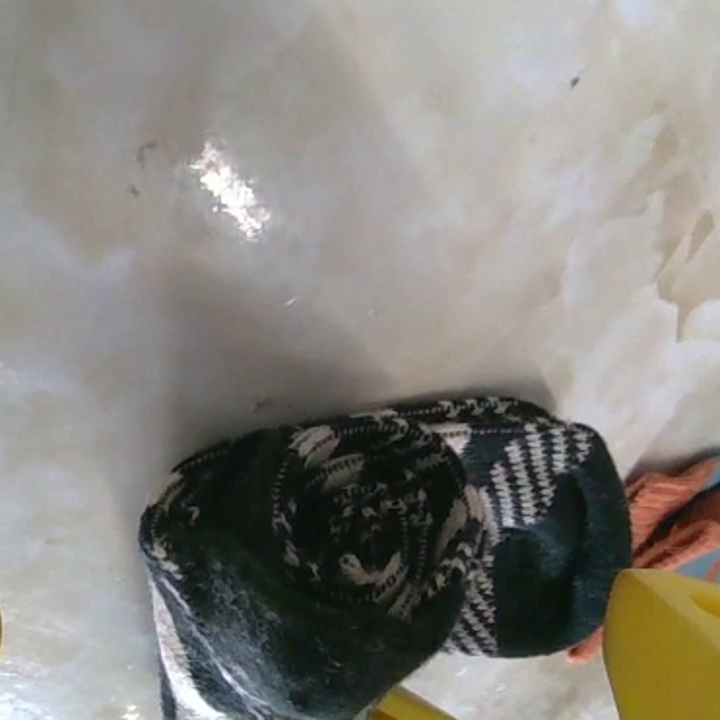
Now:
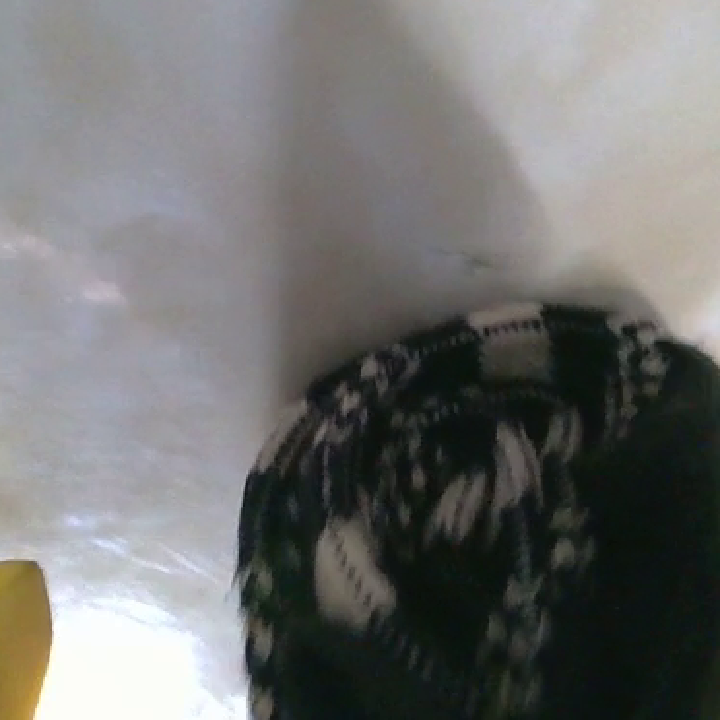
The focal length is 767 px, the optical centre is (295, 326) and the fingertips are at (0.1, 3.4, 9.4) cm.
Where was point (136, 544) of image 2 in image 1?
[24, 613]
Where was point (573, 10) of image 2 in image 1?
[310, 258]
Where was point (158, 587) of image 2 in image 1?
[39, 647]
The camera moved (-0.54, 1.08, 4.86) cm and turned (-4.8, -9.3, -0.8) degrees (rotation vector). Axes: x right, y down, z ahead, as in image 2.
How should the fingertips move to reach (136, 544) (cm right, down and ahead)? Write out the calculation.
Same point in image 1: (24, 613)
Lens distortion: small, but the shift is too small to rely on once the turn is undone
Depth by eye ~ 11.5 cm
Right of the camera = (x - centre x) * depth / focal length = (136 - 295) * 11.5 / 767 = -2.4 cm
Down from the camera = (y - centre y) * depth / focal length = (544 - 326) * 11.5 / 767 = 3.3 cm
Offset = (right, down, depth) - fingertips = (-2.4, 3.3, 11.5) - (0.1, 3.4, 9.4) = (-2.5, -0.1, 2.1) cm
Between the fingers? no
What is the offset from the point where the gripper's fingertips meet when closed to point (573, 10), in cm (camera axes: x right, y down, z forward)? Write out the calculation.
Same point in image 1: (310, 258)
Lens distortion: small
Without the rotation = (310, 258) rotated by (4.8, 9.3, 0.8) degrees = (438, 192)
Shift in y = 192 - 10 = 182 px
Pixels from centre = 192 - 326 = -134 px
Depth = (focal length * move down - pixels from centre * move ahead) / shift = (767 * 1.08 - (-134) * 4.86) / 182 = (828.36 - (-651.24)) / 182 = 1479.6 / 182 = 8.1 cm
Right of the camera = (x - centre x) * depth / focal length = (573 - 295) * 8.1 / 767 = 2.9 cm
Down from the camera = (y - centre y) * depth / focal length = (10 - 326) * 8.1 / 767 = -3.3 cm
Offset = (right, down, depth) - fingertips = (2.9, -3.3, 8.1) - (0.1, 3.4, 9.4) = (2.8, -6.7, -1.3) cm
Between the fingers? no
